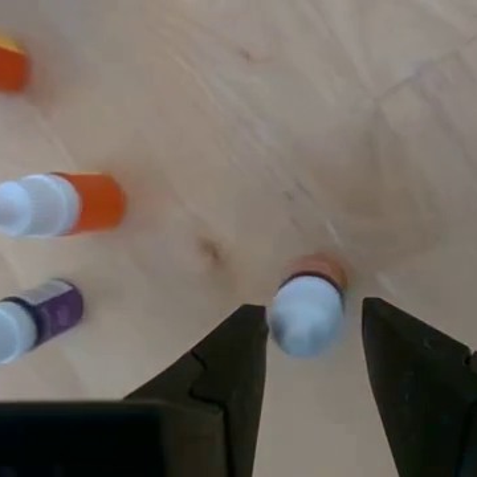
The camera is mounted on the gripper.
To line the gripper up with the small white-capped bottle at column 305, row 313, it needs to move 3mm left.
